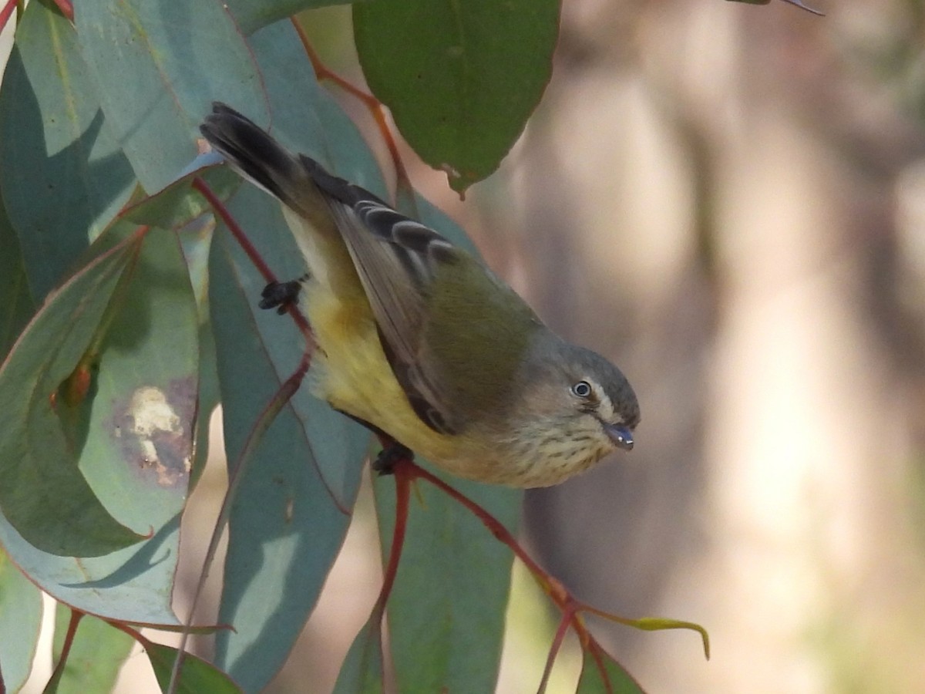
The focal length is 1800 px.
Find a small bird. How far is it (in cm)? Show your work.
Position in the image: (429, 332)
Edge pixels: (200, 129), (584, 469)
Size in pixels = √((584 - 200)² + (469 - 129)²) = 513 px
Real size ≈ 8.0 cm
Distance from the camera = focal length × real size / size in pixels = 1800 × 8.0 / 513 = 28.1 cm
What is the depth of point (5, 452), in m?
0.208
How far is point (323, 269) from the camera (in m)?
0.276
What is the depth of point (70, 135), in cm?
23.6
